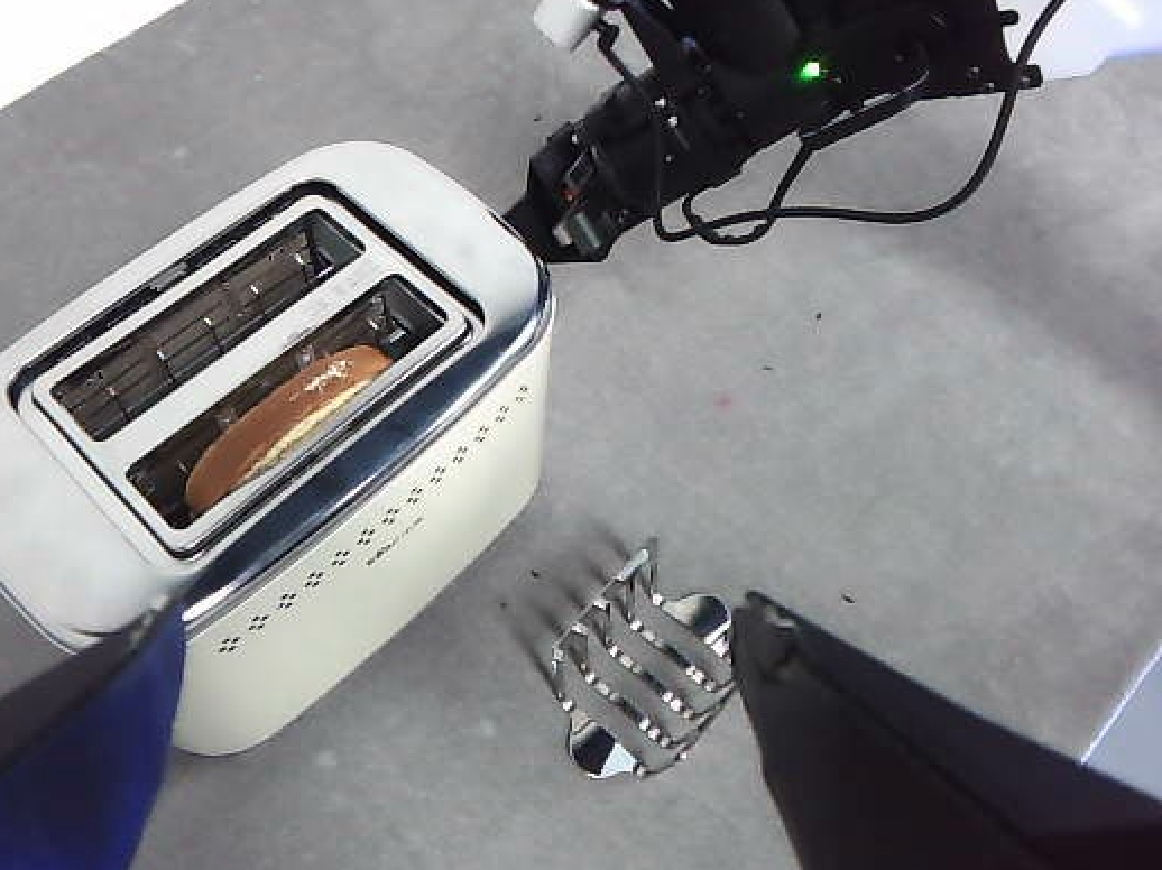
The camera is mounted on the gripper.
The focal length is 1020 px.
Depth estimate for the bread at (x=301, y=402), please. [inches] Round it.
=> 16 in
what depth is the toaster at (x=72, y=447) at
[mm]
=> 394 mm
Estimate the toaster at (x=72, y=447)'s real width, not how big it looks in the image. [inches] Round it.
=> 10 in
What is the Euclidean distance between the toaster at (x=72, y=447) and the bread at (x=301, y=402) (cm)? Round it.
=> 9 cm
